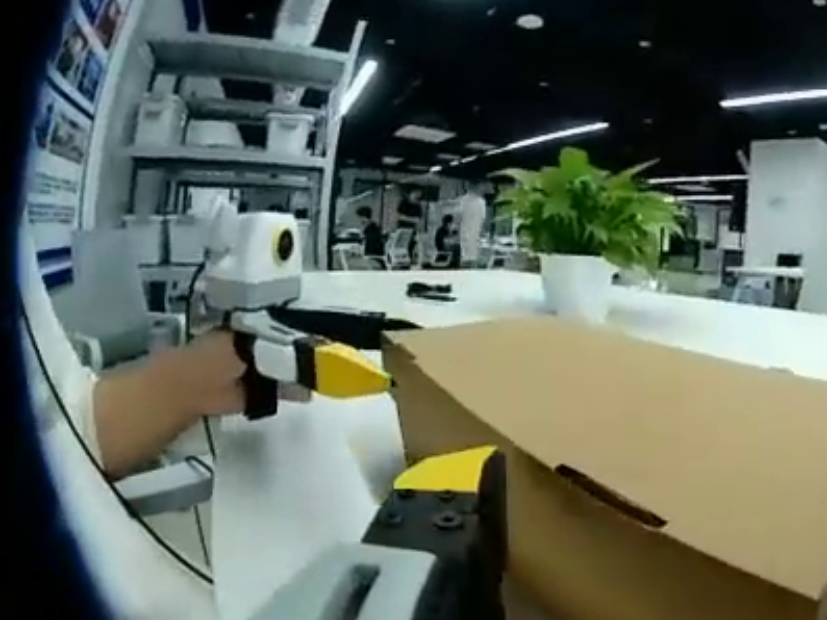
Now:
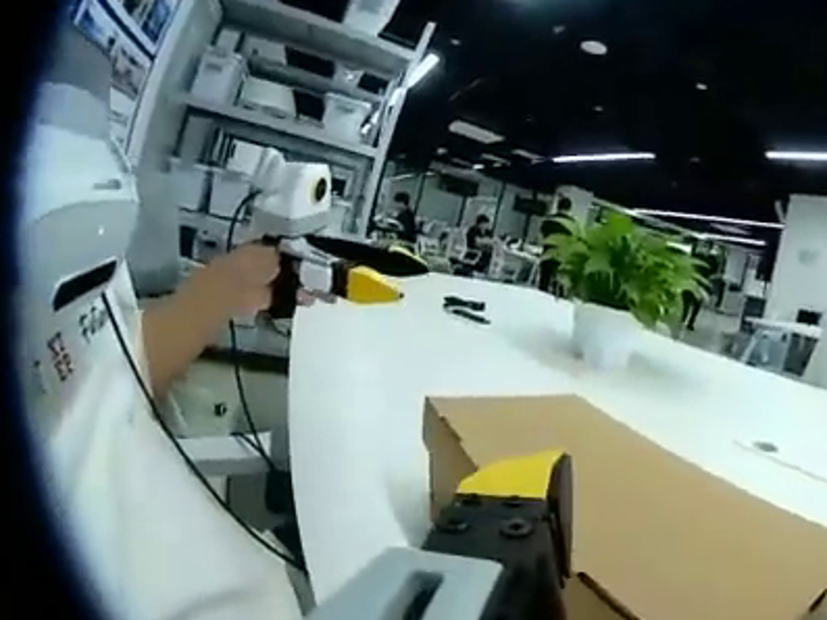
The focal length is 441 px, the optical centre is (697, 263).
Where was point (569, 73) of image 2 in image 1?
[509, 54]
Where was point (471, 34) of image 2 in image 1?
[405, 31]
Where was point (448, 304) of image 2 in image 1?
[412, 291]
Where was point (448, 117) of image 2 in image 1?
[396, 123]
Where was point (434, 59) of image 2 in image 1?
[372, 64]
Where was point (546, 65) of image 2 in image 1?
[485, 49]
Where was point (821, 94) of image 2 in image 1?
[768, 34]
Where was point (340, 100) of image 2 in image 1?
[282, 118]
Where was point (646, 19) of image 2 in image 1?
out of view
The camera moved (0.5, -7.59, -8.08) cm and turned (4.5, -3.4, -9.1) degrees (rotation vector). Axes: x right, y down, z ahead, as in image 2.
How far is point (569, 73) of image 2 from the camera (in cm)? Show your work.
Same point in image 1: (509, 54)
Lens distortion: too large to triangulate
Estimated depth ~ 382.5 cm
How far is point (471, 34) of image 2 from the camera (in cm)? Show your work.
Same point in image 1: (405, 31)
Lens distortion: too large to triangulate
Estimated depth ~ 318.3 cm
